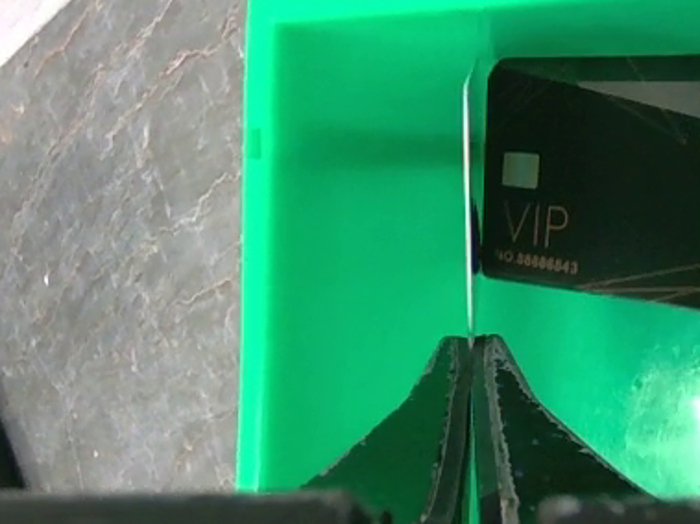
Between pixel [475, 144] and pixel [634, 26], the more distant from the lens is pixel [475, 144].
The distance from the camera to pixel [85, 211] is 41.0 cm.
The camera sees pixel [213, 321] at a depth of 33.6 cm.
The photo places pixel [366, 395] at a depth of 19.1 cm.
